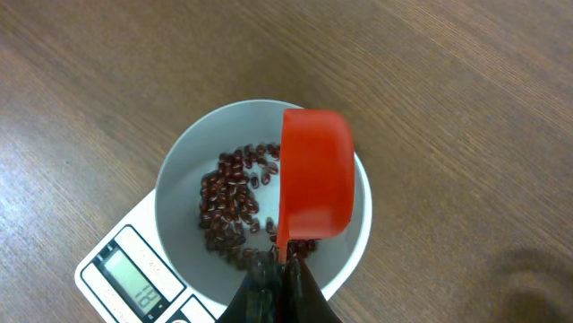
Q1. I'm wondering how far the spot at (x=346, y=294) is from the spot at (x=298, y=215).
A. 14 inches
B. 6 inches
A1. B. 6 inches

Q2. Estimate how far from the lens the spot at (x=298, y=215) is. A rough figure will do.
A2. 4 inches

Q3. Need to know if the spot at (x=471, y=117) is further from the camera than the spot at (x=326, y=277).
A. Yes
B. No
A3. A. Yes

Q4. farther from camera: the spot at (x=194, y=158) than the spot at (x=409, y=196)?
A. Yes
B. No
A4. B. No

Q5. What distance is the spot at (x=458, y=186) from the camera at?
A. 20 inches
B. 10 inches
A5. B. 10 inches

Q6. Measure the straight-line distance from the spot at (x=458, y=186) to the spot at (x=471, y=117).
A. 2 inches
B. 3 inches
A6. B. 3 inches

